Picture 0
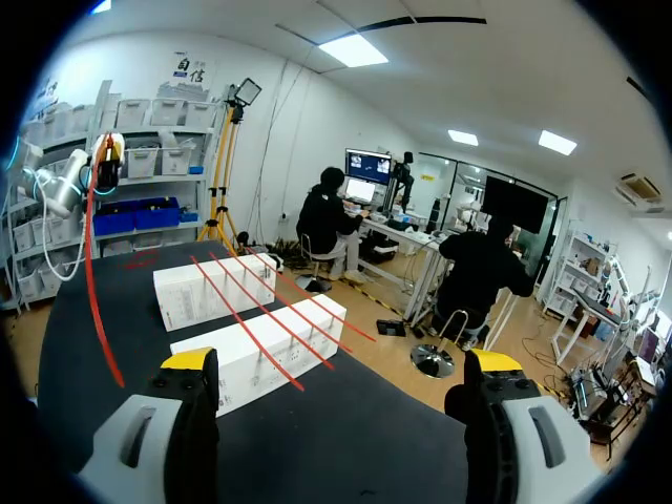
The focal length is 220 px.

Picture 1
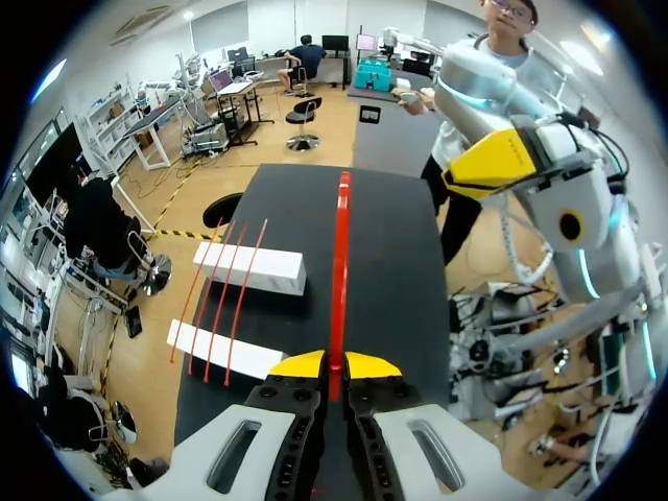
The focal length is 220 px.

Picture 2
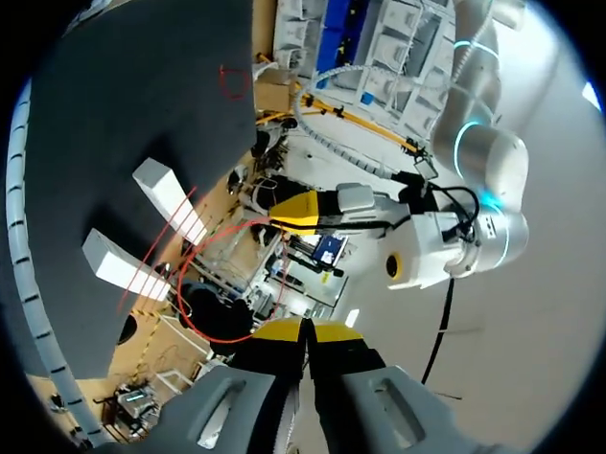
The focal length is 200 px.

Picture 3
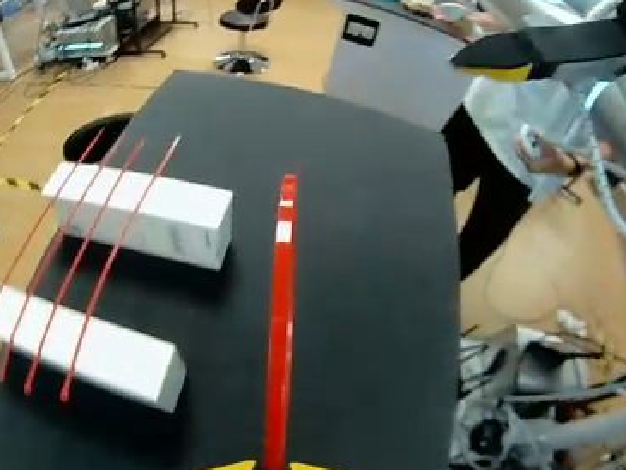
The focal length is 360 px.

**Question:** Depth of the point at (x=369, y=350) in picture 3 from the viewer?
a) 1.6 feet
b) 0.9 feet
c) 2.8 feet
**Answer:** a) 1.6 feet

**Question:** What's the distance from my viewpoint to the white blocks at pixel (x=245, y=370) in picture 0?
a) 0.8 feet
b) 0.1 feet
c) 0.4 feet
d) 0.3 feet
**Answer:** a) 0.8 feet

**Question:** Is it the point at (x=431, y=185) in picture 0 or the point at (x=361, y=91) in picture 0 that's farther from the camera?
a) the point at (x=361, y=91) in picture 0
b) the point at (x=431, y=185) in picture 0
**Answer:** b) the point at (x=431, y=185) in picture 0

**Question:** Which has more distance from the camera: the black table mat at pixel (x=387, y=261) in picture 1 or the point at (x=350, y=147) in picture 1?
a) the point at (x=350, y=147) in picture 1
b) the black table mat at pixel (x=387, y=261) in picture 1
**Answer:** a) the point at (x=350, y=147) in picture 1

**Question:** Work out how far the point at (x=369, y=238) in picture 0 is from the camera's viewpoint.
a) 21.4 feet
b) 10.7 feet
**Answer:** b) 10.7 feet

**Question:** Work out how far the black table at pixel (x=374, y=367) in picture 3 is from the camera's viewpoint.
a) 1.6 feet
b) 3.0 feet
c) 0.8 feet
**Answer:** a) 1.6 feet

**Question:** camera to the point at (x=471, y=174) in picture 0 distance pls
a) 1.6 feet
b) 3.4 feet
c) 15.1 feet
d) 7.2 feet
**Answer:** c) 15.1 feet

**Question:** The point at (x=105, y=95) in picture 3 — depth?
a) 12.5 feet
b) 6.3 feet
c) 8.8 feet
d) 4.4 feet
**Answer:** b) 6.3 feet

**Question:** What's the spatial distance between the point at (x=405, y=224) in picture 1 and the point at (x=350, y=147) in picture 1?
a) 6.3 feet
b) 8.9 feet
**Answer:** a) 6.3 feet

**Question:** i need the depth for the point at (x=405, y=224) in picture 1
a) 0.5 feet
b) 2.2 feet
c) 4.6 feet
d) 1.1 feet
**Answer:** b) 2.2 feet

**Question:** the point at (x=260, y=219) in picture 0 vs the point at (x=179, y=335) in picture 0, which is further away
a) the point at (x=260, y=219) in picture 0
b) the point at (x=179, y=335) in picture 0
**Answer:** a) the point at (x=260, y=219) in picture 0

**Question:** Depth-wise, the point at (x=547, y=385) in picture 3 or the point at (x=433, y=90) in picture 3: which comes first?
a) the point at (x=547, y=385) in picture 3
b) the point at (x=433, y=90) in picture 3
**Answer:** a) the point at (x=547, y=385) in picture 3

